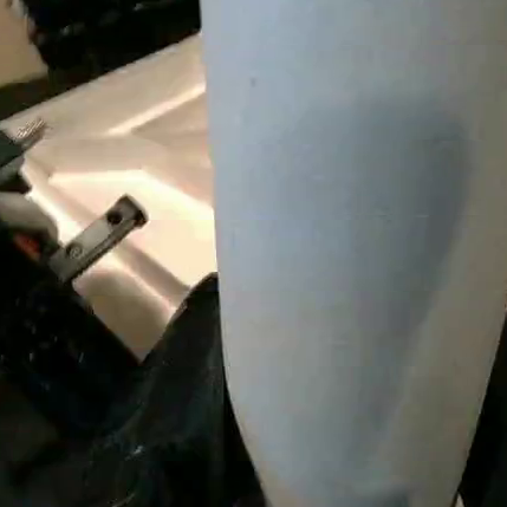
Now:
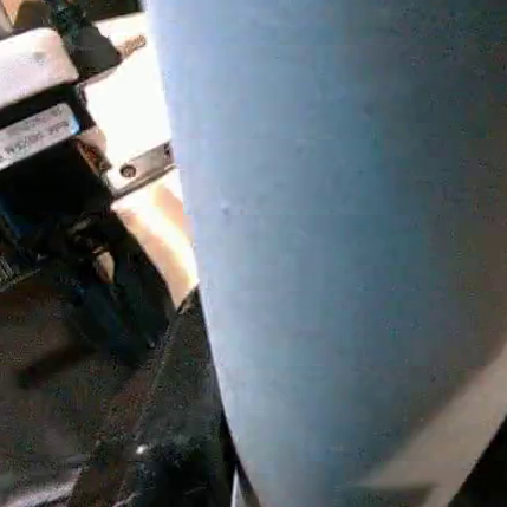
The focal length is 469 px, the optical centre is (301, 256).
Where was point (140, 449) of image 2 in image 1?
on the gripper
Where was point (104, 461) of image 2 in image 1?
on the gripper
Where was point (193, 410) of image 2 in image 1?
on the gripper
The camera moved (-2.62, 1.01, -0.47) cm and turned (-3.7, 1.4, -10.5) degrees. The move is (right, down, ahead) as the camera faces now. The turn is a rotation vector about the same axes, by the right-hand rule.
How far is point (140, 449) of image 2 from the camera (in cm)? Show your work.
In image 1: it moves with the camera, so can't triangulate
Estimated depth ≈ 6.2 cm
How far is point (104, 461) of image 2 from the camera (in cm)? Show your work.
In image 1: it moves with the camera, so can't triangulate
Estimated depth ≈ 6.1 cm
